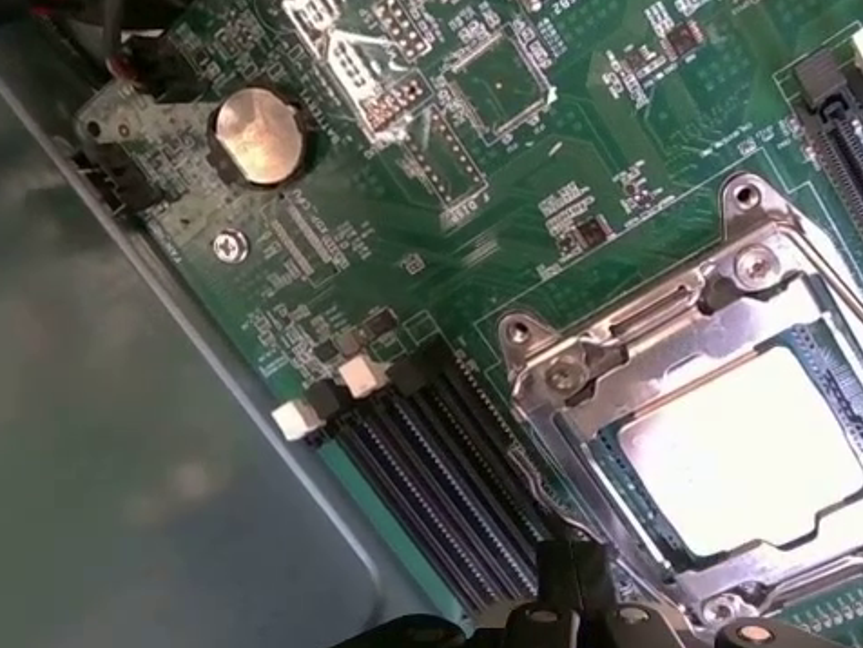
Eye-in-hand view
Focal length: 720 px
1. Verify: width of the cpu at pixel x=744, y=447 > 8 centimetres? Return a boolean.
false
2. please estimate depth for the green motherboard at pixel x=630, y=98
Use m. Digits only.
0.141
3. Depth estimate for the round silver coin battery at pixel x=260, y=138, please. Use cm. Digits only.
15.1
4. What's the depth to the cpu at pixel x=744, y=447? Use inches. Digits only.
6.0
